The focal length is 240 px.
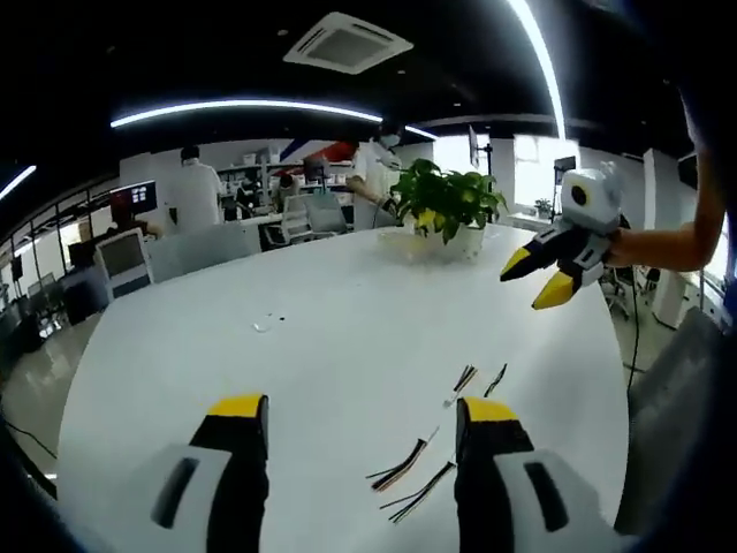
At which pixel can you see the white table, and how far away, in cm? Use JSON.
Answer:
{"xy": [288, 300], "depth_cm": 52.4}

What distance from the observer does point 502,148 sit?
159.27 inches

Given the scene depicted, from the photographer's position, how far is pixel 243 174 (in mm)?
4433

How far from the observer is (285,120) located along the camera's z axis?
4.34m

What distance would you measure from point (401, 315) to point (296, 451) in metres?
0.31

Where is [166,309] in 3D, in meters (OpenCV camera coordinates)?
(-0.528, 0.060, 0.475)

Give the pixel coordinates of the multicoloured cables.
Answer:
(403, 468)

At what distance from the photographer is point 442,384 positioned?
0.895 ft

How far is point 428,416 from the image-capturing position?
0.751ft

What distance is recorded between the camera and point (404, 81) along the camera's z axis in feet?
9.31

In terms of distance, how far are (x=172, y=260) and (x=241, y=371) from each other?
0.79 metres

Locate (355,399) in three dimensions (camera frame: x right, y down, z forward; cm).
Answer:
(-1.4, 13.1, 26.0)

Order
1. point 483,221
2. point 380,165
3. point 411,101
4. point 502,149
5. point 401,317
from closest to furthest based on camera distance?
point 401,317, point 483,221, point 380,165, point 411,101, point 502,149

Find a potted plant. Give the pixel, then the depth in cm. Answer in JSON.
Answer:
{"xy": [446, 203], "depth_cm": 64.9}

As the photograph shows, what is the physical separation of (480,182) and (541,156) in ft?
16.03

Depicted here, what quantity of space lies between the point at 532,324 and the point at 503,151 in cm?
542.8

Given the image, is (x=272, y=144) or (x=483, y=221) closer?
(x=483, y=221)

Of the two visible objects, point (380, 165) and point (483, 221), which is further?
point (380, 165)

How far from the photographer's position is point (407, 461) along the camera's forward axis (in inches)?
7.02

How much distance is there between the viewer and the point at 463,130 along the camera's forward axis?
4.38m
